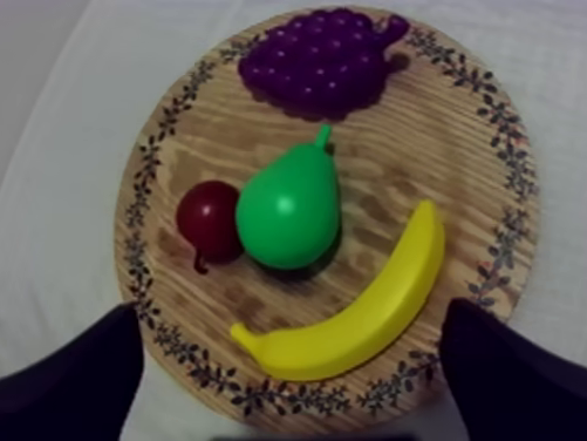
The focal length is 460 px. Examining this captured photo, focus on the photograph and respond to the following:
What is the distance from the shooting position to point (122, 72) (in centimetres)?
44.5

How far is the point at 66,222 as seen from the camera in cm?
41.4

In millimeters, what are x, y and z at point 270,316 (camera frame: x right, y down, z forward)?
(-16, 67, 315)

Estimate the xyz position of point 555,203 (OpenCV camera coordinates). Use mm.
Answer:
(180, -12, 273)

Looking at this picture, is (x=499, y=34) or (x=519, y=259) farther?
(x=499, y=34)

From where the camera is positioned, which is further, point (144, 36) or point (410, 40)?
point (144, 36)

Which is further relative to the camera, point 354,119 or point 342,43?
point 354,119

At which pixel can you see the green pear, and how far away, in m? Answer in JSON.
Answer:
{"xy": [291, 209], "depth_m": 0.270}

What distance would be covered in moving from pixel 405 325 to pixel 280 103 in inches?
8.00

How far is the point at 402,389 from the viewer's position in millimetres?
266

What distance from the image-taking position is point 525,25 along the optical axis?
313mm

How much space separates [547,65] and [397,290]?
0.712 ft

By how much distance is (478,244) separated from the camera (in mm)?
277

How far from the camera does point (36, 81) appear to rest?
0.484m

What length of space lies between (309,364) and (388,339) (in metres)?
0.049

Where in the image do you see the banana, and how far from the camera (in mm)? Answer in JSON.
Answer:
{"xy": [363, 306], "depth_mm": 259}

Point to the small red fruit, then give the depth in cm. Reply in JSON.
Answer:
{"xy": [207, 221], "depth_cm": 30.4}

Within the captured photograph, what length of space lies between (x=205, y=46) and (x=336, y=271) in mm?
258

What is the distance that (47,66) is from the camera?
1.609 feet

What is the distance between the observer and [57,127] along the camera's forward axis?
458 millimetres
